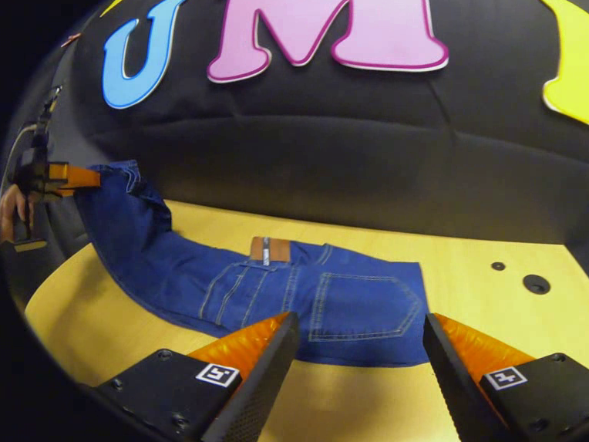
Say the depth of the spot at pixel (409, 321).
Estimated at 241 mm.
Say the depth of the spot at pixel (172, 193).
Estimated at 647 mm.
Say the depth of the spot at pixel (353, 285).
Estimated at 312 mm.
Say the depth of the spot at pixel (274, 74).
Estimated at 310 mm.
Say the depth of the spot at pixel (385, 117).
Estimated at 298 mm.
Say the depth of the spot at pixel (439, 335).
Estimated at 99 mm.
